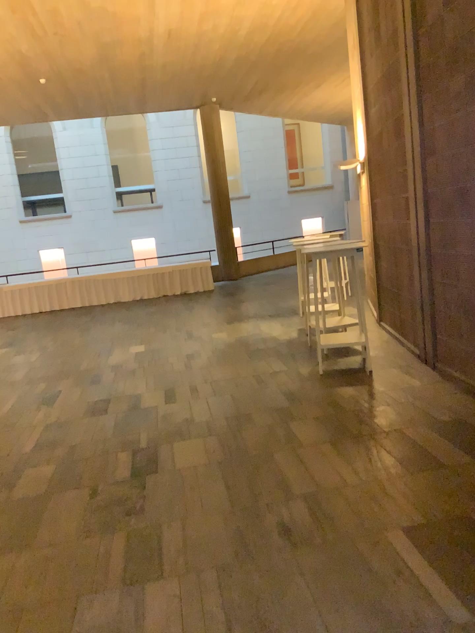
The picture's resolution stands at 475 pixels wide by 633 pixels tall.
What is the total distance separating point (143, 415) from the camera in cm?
444

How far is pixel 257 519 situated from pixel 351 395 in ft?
6.15

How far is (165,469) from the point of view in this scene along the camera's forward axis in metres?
3.36

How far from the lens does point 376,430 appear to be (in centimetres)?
359

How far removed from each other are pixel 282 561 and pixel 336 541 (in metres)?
0.28

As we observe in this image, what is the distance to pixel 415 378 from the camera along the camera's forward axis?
4.56 metres

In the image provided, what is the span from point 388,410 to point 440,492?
3.97ft

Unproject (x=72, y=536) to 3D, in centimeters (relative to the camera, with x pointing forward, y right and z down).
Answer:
(272, -85, 117)

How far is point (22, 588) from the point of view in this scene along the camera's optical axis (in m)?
2.34

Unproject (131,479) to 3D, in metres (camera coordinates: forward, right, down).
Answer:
(3.28, -0.66, 1.06)

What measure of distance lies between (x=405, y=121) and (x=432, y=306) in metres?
1.68

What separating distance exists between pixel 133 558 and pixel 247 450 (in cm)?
121

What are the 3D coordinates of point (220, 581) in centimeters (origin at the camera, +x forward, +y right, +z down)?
(224, -7, 115)

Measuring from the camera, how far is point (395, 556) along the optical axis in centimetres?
226

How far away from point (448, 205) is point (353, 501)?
2548mm

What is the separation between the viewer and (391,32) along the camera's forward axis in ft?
15.3

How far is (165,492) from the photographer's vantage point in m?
3.06

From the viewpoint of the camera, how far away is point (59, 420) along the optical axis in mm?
4566
